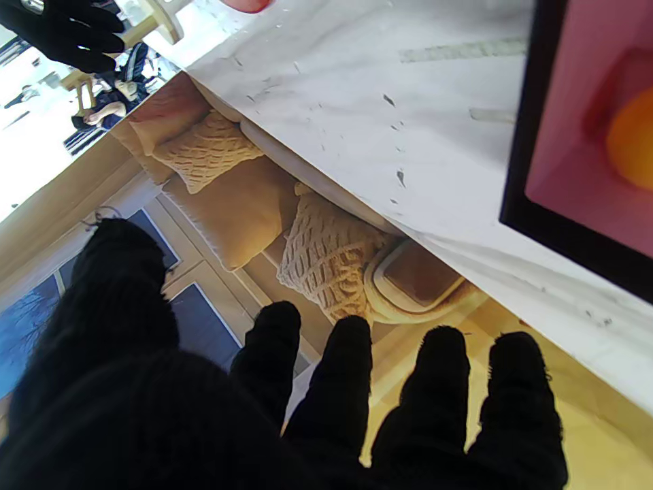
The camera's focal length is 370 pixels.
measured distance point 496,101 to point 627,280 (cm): 12.7
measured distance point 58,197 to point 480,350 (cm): 94.0
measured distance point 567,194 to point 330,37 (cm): 21.9
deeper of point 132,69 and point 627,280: point 132,69
